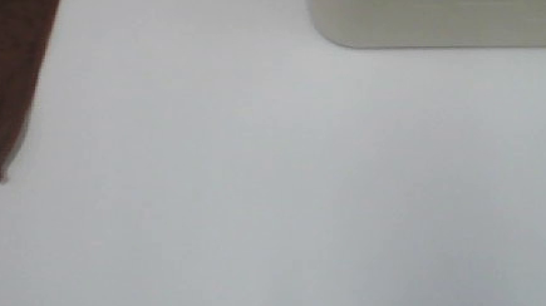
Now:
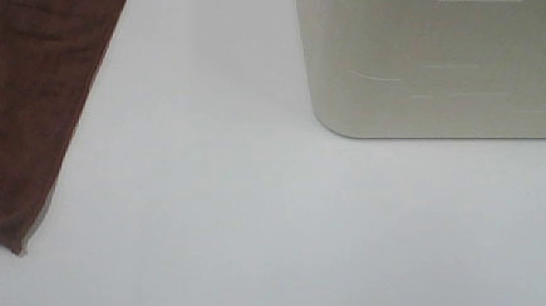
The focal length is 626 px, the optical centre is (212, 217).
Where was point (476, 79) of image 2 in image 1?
out of view
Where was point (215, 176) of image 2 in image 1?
[201, 91]
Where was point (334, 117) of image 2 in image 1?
[329, 25]
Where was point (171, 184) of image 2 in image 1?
[155, 102]
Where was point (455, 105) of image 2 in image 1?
[460, 13]
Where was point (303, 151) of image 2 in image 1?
[295, 60]
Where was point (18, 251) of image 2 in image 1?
out of view
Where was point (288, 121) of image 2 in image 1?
[279, 24]
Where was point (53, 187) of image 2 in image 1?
[30, 106]
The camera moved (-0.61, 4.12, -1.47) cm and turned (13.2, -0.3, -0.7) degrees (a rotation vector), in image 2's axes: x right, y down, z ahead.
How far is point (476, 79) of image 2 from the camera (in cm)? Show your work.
Match in image 1: out of view, so can't triangulate
Depth by eye ≈ 38.5 cm
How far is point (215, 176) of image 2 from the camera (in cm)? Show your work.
Match in image 1: (201, 91)
Lens distortion: small
With the camera's turn undone = (201, 91) rotated by (-13.2, 0.3, 0.7) degrees = (205, 237)
Disparity in y = 237 - 176 = 61 px
Pixels from centre = 237 - 217 = 20 px
Depth = (focal length × move down - pixels from centre × move ahead) / disparity = (626 × 4.12 - 20 × (-1.47)) / 61 = (2579.12 - (-29.4)) / 61 = 2608.52 / 61 = 42.8 cm
